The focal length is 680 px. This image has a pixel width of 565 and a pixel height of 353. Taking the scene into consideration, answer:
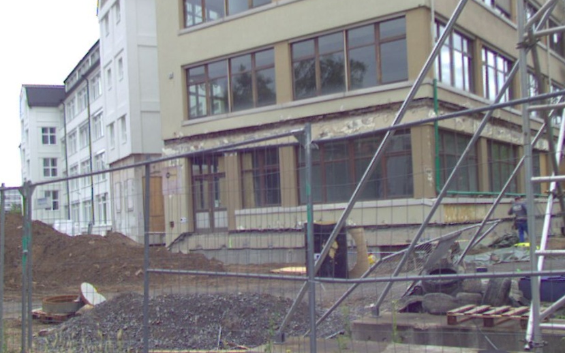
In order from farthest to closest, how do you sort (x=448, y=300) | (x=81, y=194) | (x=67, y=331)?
(x=81, y=194) → (x=67, y=331) → (x=448, y=300)

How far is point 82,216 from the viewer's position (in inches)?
2898

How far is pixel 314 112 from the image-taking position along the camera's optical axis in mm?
27803

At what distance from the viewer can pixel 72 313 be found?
10407mm

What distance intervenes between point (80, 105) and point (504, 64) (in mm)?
52283

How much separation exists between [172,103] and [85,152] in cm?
4242

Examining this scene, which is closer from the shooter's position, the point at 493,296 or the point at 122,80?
the point at 493,296

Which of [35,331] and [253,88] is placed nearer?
[35,331]

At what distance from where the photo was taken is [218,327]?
8.58m

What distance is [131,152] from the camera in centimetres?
4311

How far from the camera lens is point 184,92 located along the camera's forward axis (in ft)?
105

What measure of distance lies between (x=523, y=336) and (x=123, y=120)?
41.2 m

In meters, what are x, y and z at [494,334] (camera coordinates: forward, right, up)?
(6.53, 1.96, -1.44)

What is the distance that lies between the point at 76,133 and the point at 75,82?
220 inches

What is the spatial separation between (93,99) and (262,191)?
146 ft

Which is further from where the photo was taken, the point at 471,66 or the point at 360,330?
the point at 471,66

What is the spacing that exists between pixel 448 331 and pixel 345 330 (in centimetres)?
197

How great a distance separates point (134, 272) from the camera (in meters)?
19.5

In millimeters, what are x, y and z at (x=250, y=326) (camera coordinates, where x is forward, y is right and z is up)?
(8580, -417, -1848)

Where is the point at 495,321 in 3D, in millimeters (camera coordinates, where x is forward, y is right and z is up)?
(6670, 2013, -1347)

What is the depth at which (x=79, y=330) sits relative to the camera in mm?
9196

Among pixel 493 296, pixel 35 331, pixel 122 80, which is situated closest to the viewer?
pixel 493 296

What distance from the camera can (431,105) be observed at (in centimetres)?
2559
